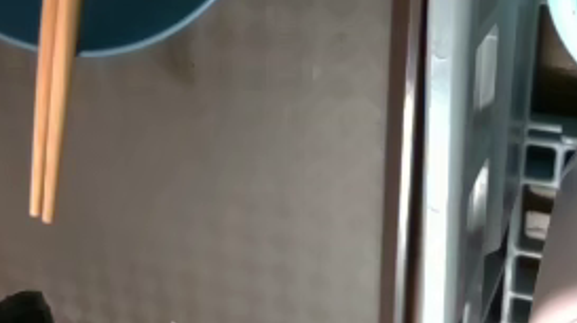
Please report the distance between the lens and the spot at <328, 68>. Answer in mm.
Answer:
271 millimetres
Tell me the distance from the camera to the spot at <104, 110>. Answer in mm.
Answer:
332 millimetres
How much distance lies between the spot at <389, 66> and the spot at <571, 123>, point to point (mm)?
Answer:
71 millimetres
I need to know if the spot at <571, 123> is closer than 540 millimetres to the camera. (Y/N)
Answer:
Y
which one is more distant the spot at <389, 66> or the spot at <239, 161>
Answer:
The spot at <239, 161>
